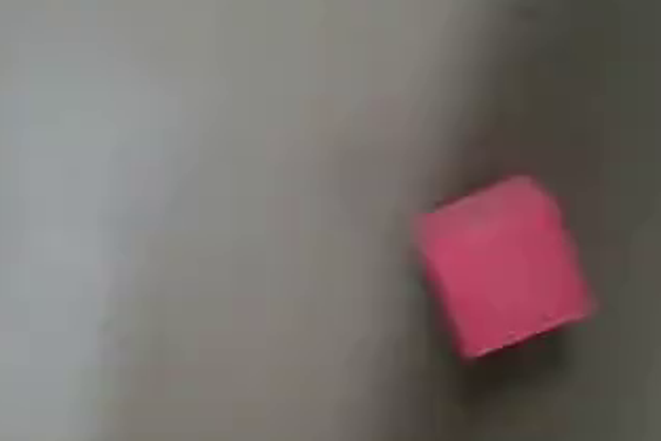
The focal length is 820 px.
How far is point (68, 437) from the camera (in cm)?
46.7
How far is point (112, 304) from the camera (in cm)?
44.3
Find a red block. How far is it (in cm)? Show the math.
Position in the image: (499, 254)
Opposite edges: (475, 194), (532, 337)
Apparent size = sqrt((532 - 475)^2 + (337 - 194)^2) = 154 px
Actual size ≈ 7.3 cm
Distance = focal length * actual size / apparent size = 820 * 7.3 / 154 = 38.9 cm
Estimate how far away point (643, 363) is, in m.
0.43
